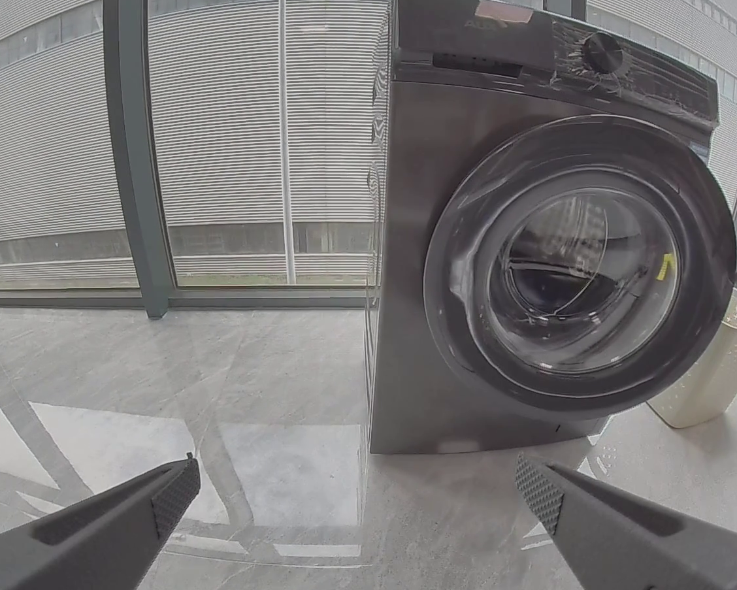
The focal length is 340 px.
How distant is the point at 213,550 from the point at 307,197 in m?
1.06

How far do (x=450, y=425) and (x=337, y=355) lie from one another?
467 mm

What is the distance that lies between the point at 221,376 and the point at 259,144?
30.42 inches

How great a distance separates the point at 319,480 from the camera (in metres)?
0.65

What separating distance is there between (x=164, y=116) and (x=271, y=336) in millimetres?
870

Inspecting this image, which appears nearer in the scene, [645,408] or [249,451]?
[249,451]

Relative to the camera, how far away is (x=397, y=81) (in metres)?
0.38

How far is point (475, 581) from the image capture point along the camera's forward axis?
1.539 feet

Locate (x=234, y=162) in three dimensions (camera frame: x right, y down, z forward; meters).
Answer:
(-0.465, -0.466, 1.088)

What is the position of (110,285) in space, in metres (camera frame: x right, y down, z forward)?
(-1.134, -0.040, 1.259)

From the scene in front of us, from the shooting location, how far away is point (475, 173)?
0.43 metres

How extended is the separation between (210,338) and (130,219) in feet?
1.66

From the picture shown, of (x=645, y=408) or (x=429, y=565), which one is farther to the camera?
(x=645, y=408)

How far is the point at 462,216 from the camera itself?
455mm

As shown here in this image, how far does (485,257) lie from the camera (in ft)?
1.59

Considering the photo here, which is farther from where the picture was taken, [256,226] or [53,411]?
[256,226]

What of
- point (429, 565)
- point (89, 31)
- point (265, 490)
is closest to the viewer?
point (429, 565)

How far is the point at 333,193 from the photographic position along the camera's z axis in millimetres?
1173

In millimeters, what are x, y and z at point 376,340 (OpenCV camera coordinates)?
(13, 77, 567)

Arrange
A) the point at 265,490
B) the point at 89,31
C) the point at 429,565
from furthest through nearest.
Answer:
the point at 89,31 > the point at 265,490 > the point at 429,565

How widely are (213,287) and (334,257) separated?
20.20 inches

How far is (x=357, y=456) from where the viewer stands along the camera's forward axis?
0.71 m

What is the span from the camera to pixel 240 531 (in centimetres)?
53.0
